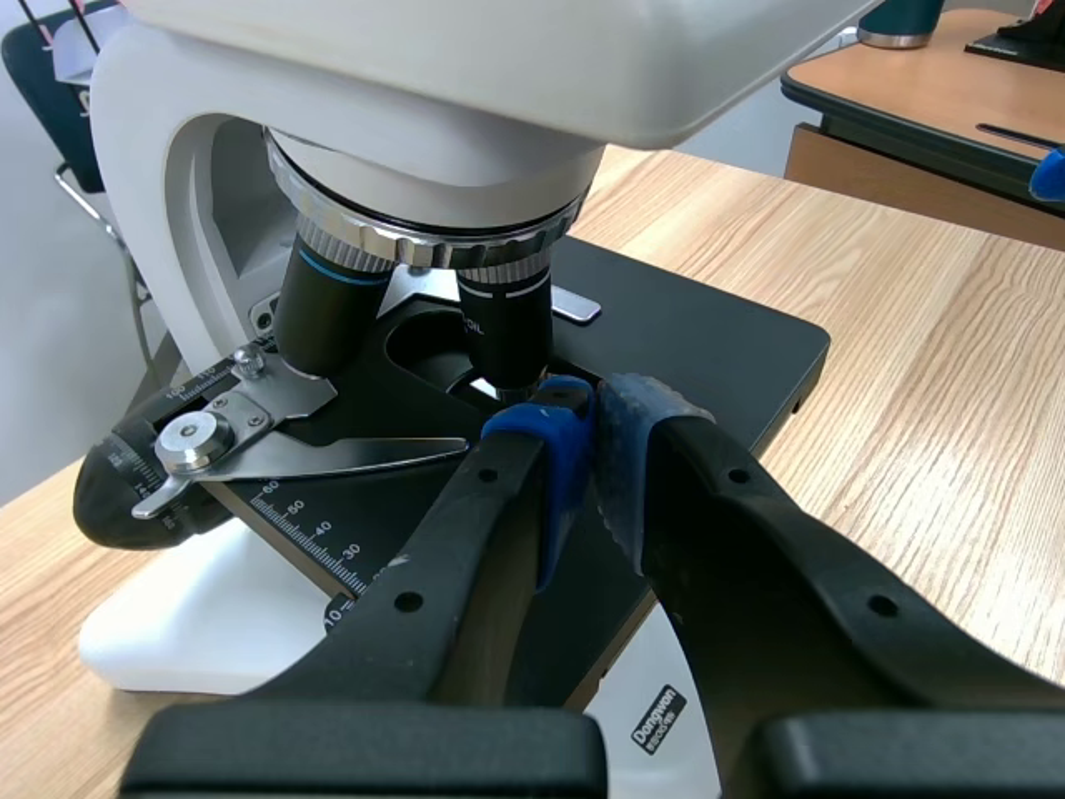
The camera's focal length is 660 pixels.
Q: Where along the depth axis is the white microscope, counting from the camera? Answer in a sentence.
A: The distance from the camera to the white microscope is 11.8 centimetres.
